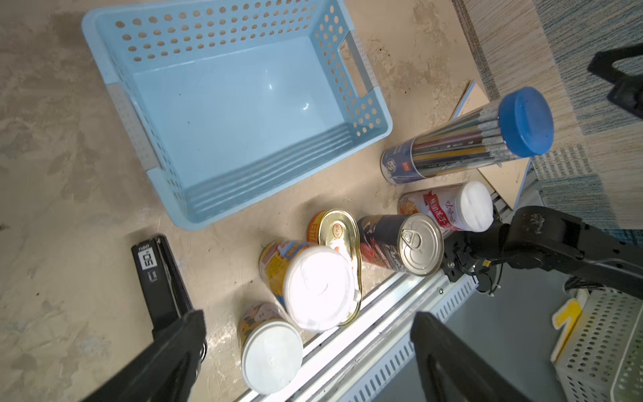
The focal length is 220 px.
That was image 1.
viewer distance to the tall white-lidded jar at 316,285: 7.6 inches
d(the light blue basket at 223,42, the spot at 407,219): 12.8 inches
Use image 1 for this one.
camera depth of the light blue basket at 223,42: 11.8 inches
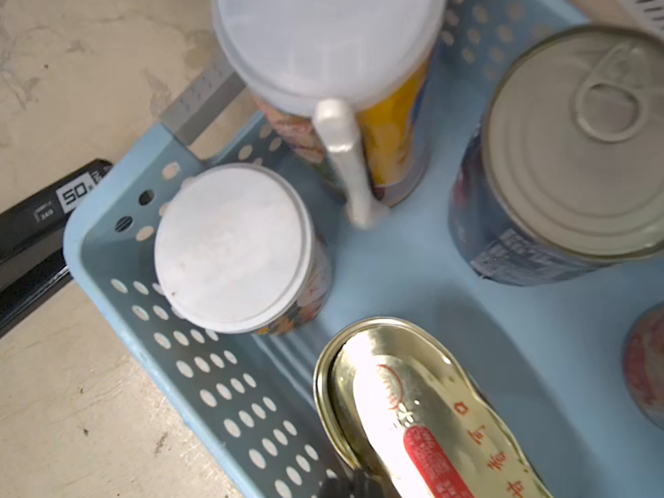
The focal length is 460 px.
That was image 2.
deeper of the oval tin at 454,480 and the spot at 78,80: the spot at 78,80
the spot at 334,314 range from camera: 10.1 inches
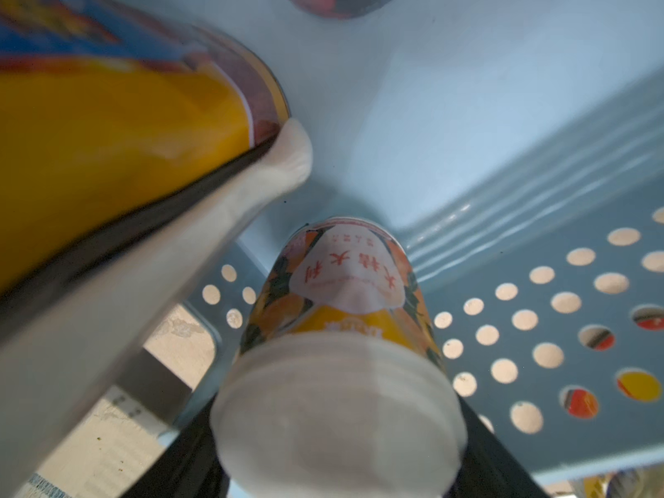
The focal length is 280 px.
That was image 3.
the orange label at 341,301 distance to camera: 2.8 inches
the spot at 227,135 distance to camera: 2.6 inches
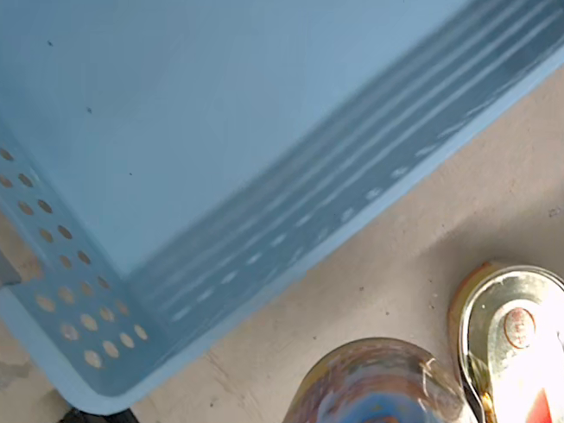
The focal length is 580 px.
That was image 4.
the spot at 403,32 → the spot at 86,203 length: 7.2 inches
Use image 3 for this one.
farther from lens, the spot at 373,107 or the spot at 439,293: the spot at 439,293
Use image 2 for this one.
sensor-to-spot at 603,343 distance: 9.3 inches
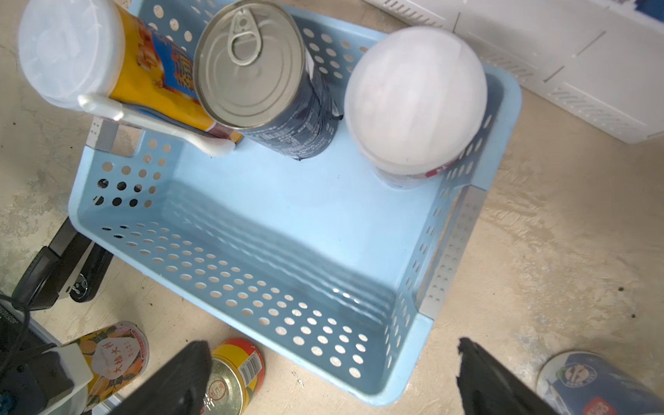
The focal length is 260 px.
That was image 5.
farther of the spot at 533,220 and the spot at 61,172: the spot at 61,172
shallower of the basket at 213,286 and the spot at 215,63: the spot at 215,63
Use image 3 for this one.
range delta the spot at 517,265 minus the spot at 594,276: 1.0 inches
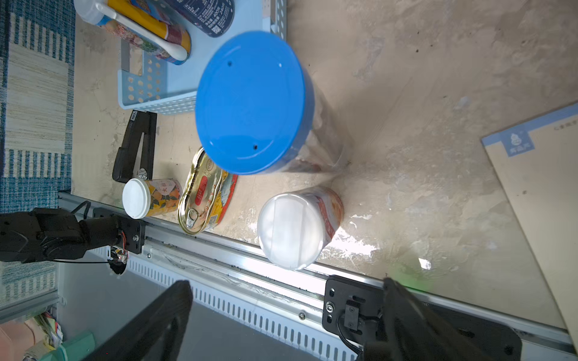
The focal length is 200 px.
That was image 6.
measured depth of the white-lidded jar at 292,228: 7.2 inches
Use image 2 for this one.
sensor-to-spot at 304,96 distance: 5.0 inches
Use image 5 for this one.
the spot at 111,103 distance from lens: 6.1 inches
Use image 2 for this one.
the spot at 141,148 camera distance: 7.8 inches
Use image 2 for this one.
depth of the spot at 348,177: 6.9 inches
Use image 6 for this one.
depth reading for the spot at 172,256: 16.5 inches
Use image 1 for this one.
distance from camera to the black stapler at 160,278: 9.2 inches
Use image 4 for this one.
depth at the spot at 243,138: 12.4 inches
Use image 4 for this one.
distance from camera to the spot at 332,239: 8.9 inches
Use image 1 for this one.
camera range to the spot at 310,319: 7.3 inches
